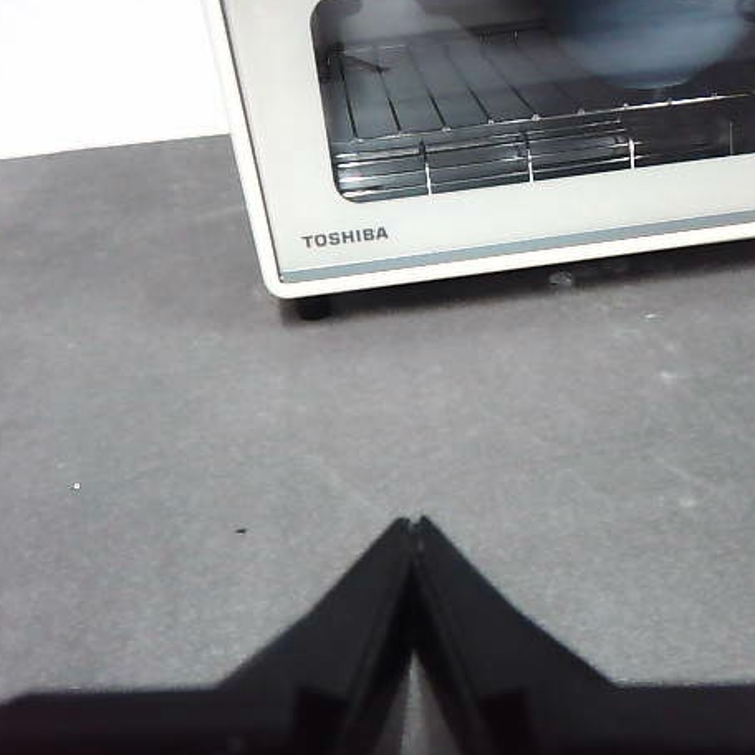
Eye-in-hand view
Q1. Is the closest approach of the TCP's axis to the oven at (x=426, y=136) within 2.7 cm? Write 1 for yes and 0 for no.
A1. 0

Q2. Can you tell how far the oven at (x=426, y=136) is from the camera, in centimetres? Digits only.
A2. 34.3

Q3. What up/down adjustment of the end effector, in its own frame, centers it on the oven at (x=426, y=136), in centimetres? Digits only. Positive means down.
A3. -5.9

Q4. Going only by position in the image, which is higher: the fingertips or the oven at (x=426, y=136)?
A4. the oven at (x=426, y=136)

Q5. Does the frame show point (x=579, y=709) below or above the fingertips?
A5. below

